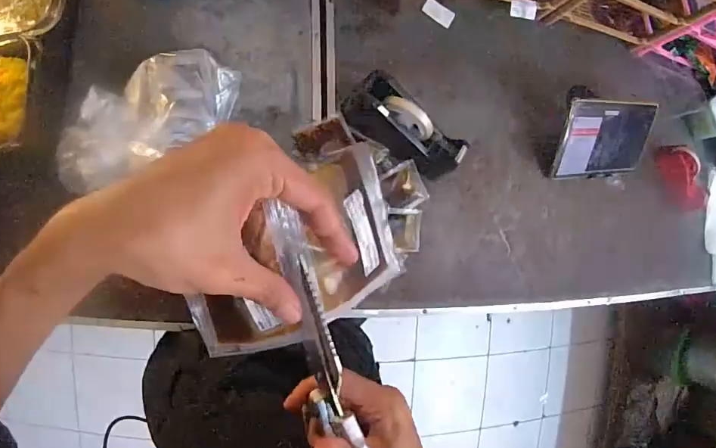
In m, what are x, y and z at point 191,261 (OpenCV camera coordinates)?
(-0.072, 0.017, 0.194)

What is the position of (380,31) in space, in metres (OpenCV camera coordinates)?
(0.049, -0.347, 0.798)

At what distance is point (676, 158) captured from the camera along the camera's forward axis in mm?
884

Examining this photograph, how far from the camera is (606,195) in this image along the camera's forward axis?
0.86 m

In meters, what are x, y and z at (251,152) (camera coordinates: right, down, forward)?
(-0.047, -0.031, 0.200)

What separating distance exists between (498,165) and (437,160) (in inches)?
5.86

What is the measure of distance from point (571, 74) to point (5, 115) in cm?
106.5

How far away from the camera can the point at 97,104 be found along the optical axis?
54.6 centimetres

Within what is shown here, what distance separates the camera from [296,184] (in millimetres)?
215

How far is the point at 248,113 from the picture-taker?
2.299ft

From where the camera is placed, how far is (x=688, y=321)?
1543 mm

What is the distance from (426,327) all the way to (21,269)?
1535mm

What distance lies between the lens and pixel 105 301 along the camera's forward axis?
0.802ft

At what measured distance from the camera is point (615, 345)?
1653 mm

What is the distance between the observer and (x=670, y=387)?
1.56 meters
